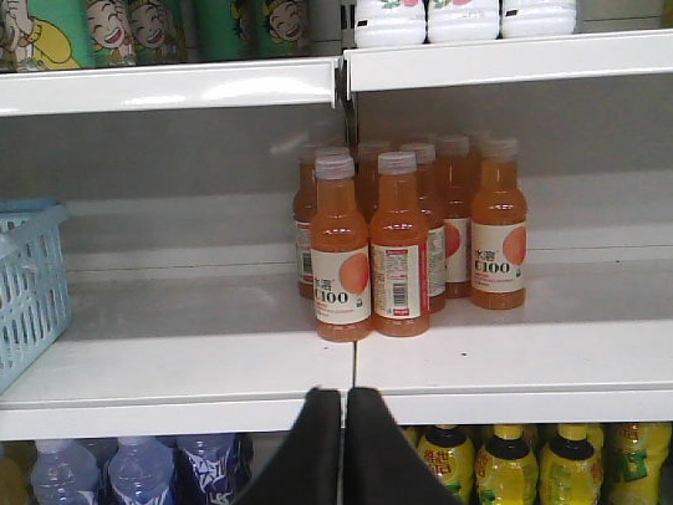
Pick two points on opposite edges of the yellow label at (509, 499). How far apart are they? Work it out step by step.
Actual span: about 5.7 cm
Edges: (479, 496), (533, 502)
Apparent span = sqrt((533 - 479)^2 + (502 - 496)^2) = 54 px
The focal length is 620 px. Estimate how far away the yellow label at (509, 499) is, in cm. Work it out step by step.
Depth = focal length * actual span / apparent span = 620 * 5.7 / 54 = 65.4 cm
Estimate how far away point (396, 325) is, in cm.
66.8
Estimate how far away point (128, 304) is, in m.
0.811
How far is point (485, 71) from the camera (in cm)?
45.8
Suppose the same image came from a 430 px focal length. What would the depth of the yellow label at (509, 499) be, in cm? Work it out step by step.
Depth = focal length * actual span / apparent span = 430 * 5.7 / 54 = 45.4 cm
